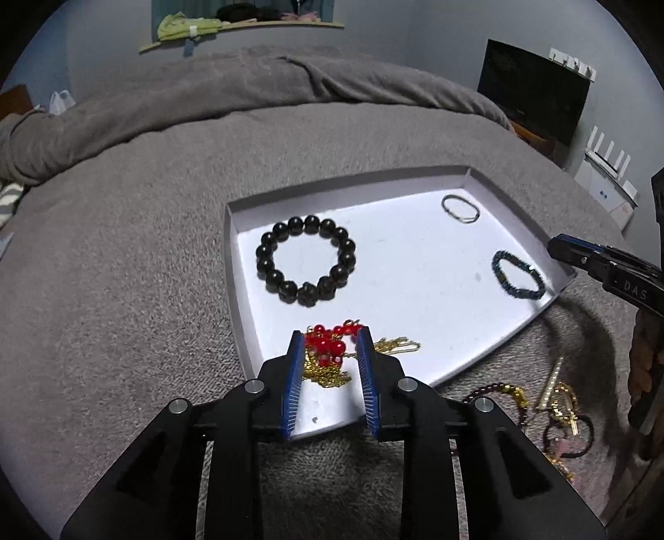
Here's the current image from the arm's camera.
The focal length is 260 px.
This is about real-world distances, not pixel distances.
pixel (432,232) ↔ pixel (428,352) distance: 126 mm
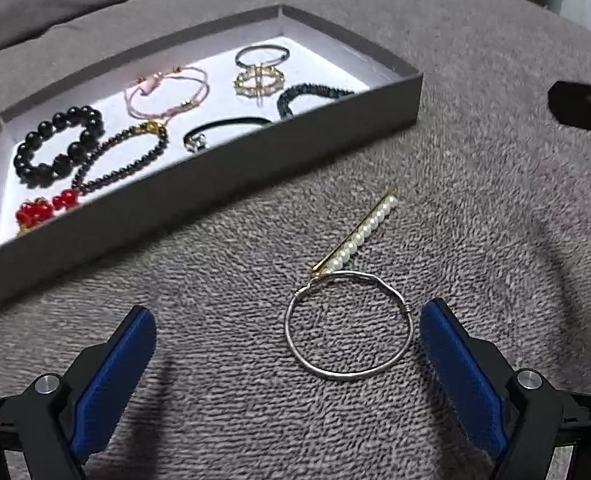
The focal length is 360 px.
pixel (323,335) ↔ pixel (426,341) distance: 41 mm
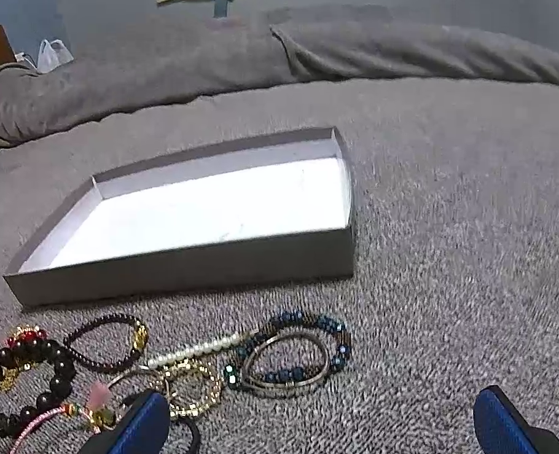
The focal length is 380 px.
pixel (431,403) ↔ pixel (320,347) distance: 66 mm
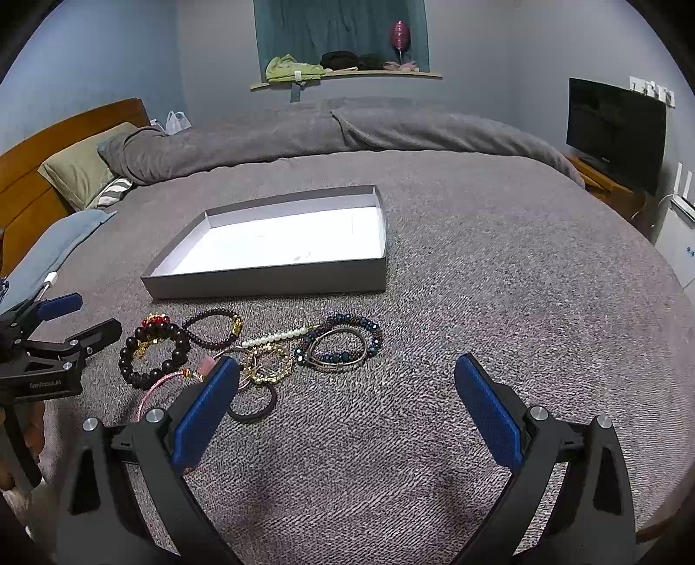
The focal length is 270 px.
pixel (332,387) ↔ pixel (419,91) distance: 2427 mm
